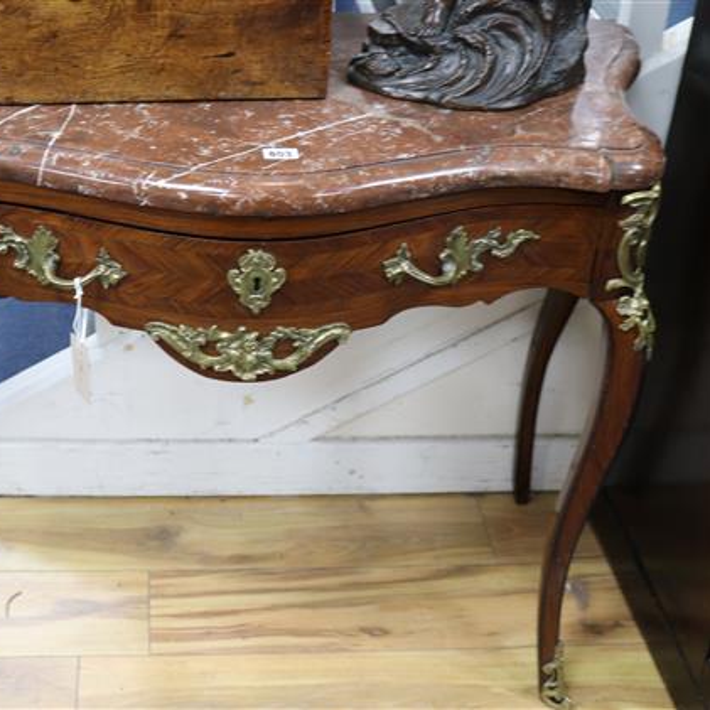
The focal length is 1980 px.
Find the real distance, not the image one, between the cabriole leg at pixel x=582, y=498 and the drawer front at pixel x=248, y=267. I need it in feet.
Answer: 1.7 ft.
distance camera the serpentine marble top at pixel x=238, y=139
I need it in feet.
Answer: 6.7 ft.
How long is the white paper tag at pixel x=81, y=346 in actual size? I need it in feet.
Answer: 0.4 ft.
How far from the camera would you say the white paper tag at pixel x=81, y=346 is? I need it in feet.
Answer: 7.1 ft.
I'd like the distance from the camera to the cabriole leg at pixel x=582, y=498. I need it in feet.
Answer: 7.5 ft.
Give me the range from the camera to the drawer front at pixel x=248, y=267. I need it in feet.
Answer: 6.7 ft.
